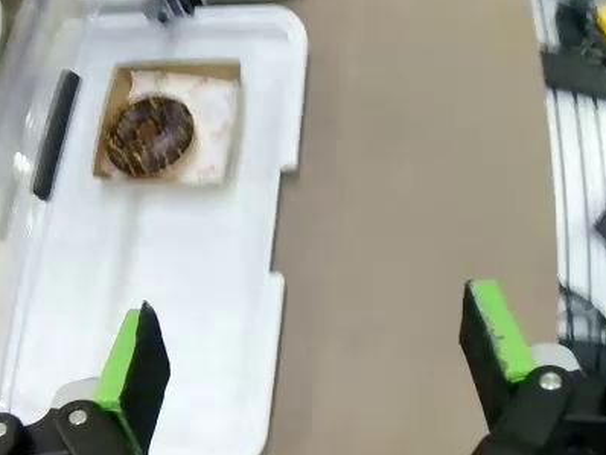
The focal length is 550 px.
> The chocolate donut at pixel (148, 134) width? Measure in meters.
about 0.093 m
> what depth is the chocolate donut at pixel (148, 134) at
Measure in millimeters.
about 539 mm
